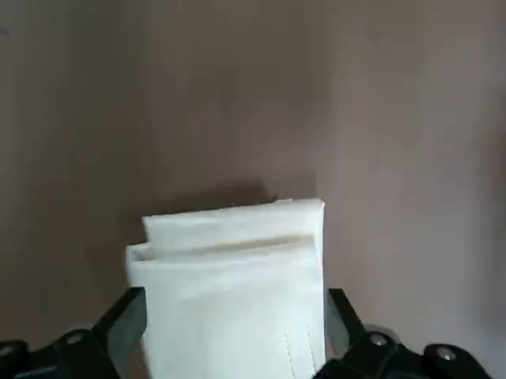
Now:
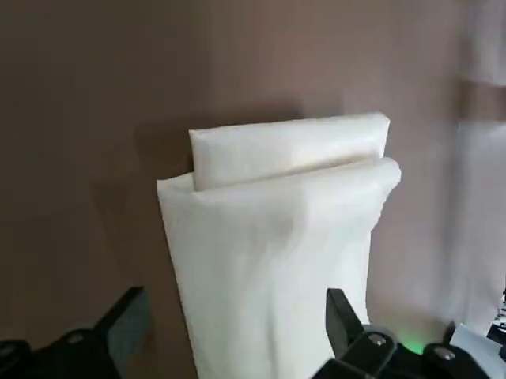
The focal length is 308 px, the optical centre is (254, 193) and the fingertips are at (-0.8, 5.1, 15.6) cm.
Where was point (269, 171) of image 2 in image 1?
[204, 246]
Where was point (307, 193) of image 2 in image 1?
[228, 267]
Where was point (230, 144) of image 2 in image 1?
[172, 226]
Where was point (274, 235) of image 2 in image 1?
[198, 294]
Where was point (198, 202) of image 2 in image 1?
[137, 268]
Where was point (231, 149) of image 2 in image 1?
[173, 230]
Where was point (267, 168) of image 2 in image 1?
[201, 244]
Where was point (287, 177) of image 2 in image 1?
[211, 254]
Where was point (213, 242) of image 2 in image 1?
[152, 293]
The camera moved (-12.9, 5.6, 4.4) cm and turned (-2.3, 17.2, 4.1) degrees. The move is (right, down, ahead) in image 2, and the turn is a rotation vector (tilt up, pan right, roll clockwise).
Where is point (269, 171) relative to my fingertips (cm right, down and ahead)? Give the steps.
Match in image 1: (204, 246)
Lens distortion: small
Without the rotation = (204, 246) rotated by (2.3, -17.2, -4.1) degrees = (106, 245)
Disparity in x = 106 - 269 = -163 px
Pixels from centre = 106 - 254 = -148 px
Depth = (focal length * move right - pixels from centre * move ahead) / disparity = (308 * (-12.9) - (-148) * 4.4) / (-163) = (-3973.2 - (-651.2)) / (-163) = -3322 / (-163) = 20.4 cm
Right of the camera = (x - centre x) * depth / focal length = (269 - 254) * 20.4 / 308 = 1.0 cm
Down from the camera = (y - centre y) * depth / focal length = (171 - 193) * 20.4 / 308 = -1.5 cm
Offset = (right, down, depth) - fingertips = (1.0, -1.5, 20.4) - (-0.8, 5.1, 15.6) = (1.8, -6.6, 4.8) cm
Between the fingers? no
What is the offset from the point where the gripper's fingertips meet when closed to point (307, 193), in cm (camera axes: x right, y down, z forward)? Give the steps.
Match in image 1: (228, 267)
Lens distortion: small
Without the rotation = (228, 267) rotated by (2.3, -17.2, -4.1) degrees = (136, 264)
Disparity in x = 136 - 307 = -171 px
Pixels from centre = 136 - 254 = -118 px
Depth = (focal length * move right - pixels from centre * move ahead) / disparity = (308 * (-12.9) - (-118) * 4.4) / (-171) = (-3973.2 - (-519.2)) / (-171) = -3454 / (-171) = 20.2 cm
Right of the camera = (x - centre x) * depth / focal length = (307 - 254) * 20.2 / 308 = 3.5 cm
Down from the camera = (y - centre y) * depth / focal length = (193 - 193) * 20.2 / 308 = 0.0 cm
Offset = (right, down, depth) - fingertips = (3.5, 0.0, 20.2) - (-0.8, 5.1, 15.6) = (4.3, -5.1, 4.6) cm
Between the fingers? no
